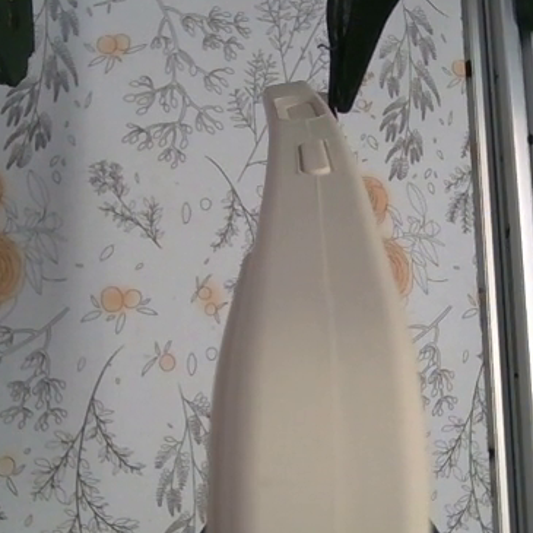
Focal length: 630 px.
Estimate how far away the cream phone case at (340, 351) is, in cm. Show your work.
Physical size ≈ 2.1 cm
Endpoints: (222, 351), (413, 351)
Apparent size = 413 − 222 = 191 px
Depth = focal length × physical size / apparent size = 630 × 2.1 / 191 = 6.9 cm
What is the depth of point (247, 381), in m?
0.06
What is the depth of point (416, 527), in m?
0.06
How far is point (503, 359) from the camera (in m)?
0.35
